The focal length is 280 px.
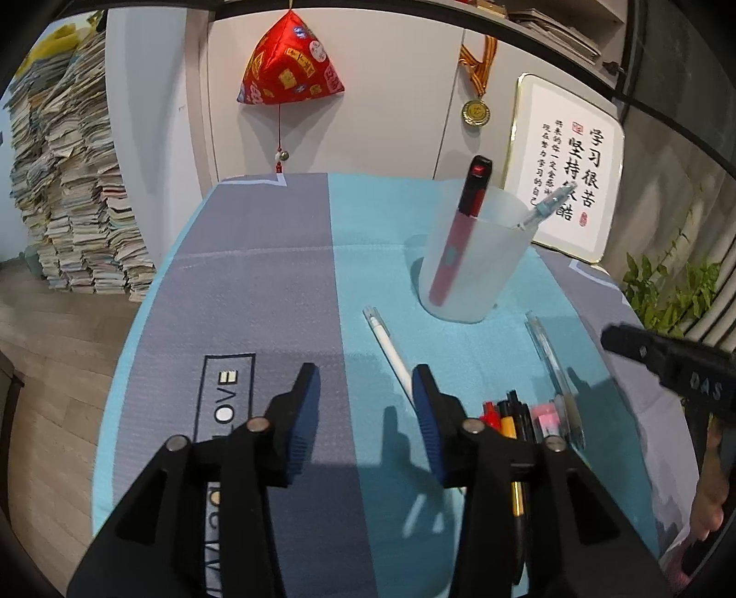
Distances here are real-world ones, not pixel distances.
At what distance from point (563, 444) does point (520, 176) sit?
0.339 metres

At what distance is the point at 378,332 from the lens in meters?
0.201

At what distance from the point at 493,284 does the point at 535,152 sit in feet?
0.772

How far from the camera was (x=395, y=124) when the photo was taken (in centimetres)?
51.4

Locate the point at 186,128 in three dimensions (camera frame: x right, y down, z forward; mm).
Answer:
(-368, -345, 397)

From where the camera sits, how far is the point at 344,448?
14.6 centimetres

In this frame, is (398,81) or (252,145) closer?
(398,81)

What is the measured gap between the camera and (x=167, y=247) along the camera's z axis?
604 millimetres

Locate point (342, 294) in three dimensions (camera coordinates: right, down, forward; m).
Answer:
(-0.022, -0.005, 0.228)

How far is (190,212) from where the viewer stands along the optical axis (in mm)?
545

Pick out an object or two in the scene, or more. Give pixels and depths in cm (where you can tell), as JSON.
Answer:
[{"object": "clear pen", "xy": [543, 209]}, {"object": "framed calligraphy board", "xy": [580, 165], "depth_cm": 27.1}, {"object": "white pen", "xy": [389, 352], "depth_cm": 19.1}, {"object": "frosted plastic cup", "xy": [476, 258], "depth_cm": 17.2}, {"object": "medal", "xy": [476, 111], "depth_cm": 47.5}, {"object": "red hanging ornament", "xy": [290, 69], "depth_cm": 30.6}]

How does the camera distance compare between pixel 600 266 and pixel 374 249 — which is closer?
pixel 374 249

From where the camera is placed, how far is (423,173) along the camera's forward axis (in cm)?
60.7

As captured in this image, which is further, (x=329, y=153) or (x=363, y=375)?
(x=329, y=153)

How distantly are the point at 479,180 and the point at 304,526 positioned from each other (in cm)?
20.9

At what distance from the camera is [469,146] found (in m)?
0.552

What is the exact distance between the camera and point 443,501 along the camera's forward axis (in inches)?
5.02

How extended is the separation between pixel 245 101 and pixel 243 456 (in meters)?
0.584
